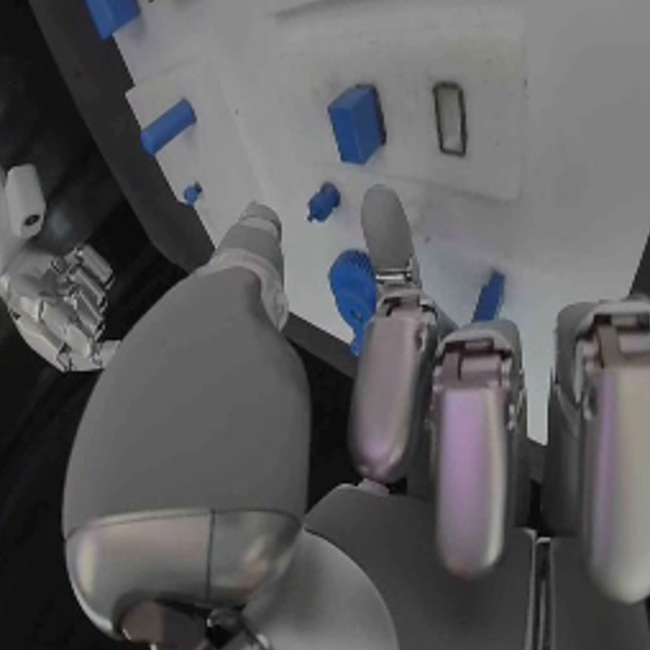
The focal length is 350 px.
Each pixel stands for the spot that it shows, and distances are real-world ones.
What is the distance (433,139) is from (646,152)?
3.09 inches

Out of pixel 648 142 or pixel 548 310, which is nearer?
pixel 648 142

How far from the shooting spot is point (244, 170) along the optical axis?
0.23 meters

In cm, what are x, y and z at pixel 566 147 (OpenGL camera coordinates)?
(8.3, 4.8, -9.7)

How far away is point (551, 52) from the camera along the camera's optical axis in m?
0.08

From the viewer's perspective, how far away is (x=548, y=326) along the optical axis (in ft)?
0.50

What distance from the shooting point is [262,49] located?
0.507 feet

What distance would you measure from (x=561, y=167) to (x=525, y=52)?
0.118 ft

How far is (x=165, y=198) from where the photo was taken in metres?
0.38

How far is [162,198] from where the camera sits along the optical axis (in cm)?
38.1

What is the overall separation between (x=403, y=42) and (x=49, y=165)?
2.880 ft

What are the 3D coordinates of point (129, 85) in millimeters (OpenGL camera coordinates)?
(-185, 173, -268)

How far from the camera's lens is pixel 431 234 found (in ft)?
0.55

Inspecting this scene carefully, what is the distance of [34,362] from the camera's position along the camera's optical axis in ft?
2.64

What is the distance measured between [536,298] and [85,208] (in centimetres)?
94.4

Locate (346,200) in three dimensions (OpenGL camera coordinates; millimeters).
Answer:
(12, 55, -190)

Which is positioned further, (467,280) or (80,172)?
(80,172)

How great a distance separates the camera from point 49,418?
2.674ft

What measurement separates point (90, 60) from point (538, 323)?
43.8cm

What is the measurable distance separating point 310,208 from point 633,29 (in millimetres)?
161

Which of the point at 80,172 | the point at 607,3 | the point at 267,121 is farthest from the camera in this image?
the point at 80,172

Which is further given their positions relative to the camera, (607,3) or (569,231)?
(569,231)

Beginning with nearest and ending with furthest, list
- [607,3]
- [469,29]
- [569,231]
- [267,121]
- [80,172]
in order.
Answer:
[607,3] → [469,29] → [569,231] → [267,121] → [80,172]
